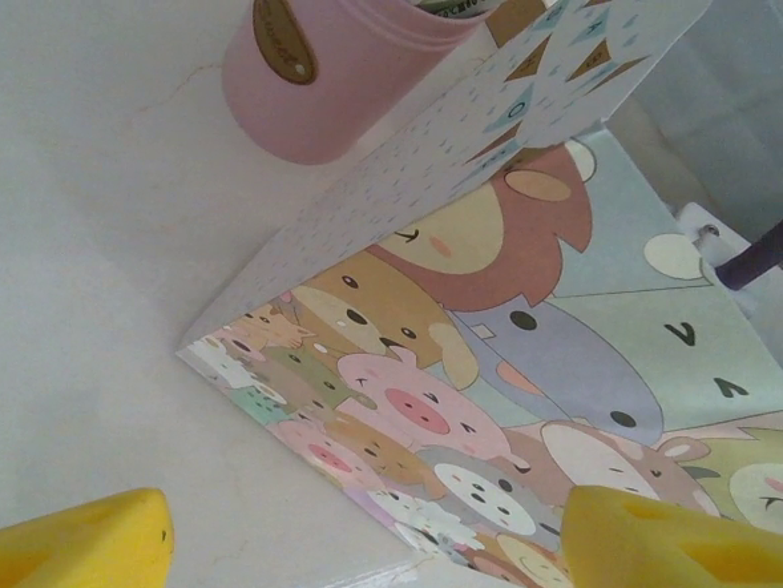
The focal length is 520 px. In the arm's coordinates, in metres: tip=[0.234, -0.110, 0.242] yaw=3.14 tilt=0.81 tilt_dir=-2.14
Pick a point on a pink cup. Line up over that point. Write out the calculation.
Pink cup: at (314, 69)
Going straight down, the gripper lands at: (163, 459)
Gap right in the picture ≈ 0.047 m
Gap up in the picture ≈ 0.196 m
Picture right, in the arm's axes = (cos(yaw), sin(yaw)) = (cos(3.14), sin(3.14)) = (-1.000, 0.002)
Picture up, in the arm's axes = (-sin(yaw), cos(yaw)) = (-0.002, -1.000)
Move = gap right · picture right + gap up · picture up = 0.047 · (-1.000, 0.002) + 0.196 · (-0.002, -1.000) = (-0.047, -0.196) m
Goal = tip + move = (0.234, -0.110) + (-0.047, -0.196) = (0.187, -0.306) m
Distance to move = √((-0.047)² + (-0.196)²) = 0.202 m
Lined up before moving (within 0.02 m)? 0.202 ≥ 0.02, so no
